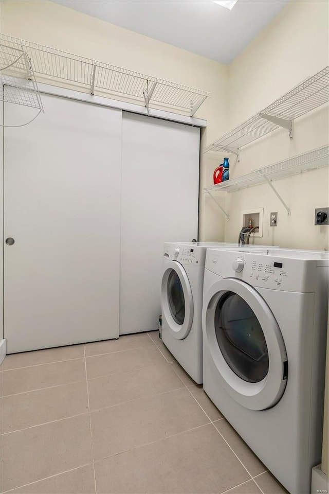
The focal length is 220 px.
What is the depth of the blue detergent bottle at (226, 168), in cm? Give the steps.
Opposite edges: (225, 157), (225, 181)
True size ≈ 23.2 cm
Apparent size = 181 - 157 = 24 px
Distance from the camera = focal length * true size / apparent size = 220 * 23.2 / 24 = 212.7 cm
